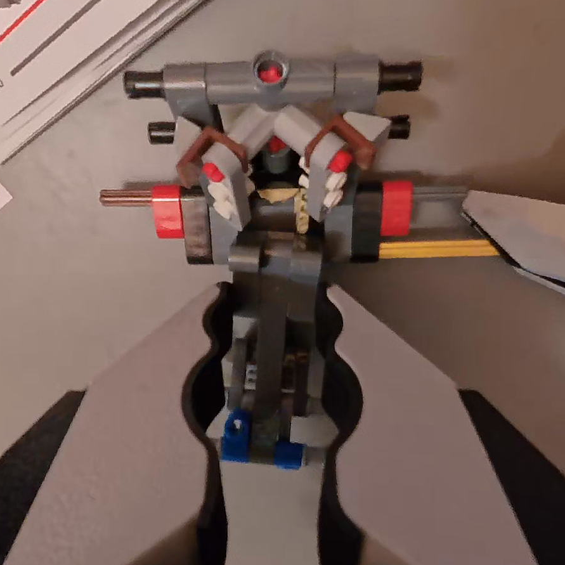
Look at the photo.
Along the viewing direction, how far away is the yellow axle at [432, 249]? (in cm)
15.2
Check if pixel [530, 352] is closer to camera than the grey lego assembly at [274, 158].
Nope
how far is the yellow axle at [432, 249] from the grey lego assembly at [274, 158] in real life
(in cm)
5.3
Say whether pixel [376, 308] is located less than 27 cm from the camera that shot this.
Yep
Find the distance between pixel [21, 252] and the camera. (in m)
0.169
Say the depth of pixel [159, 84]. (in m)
0.122
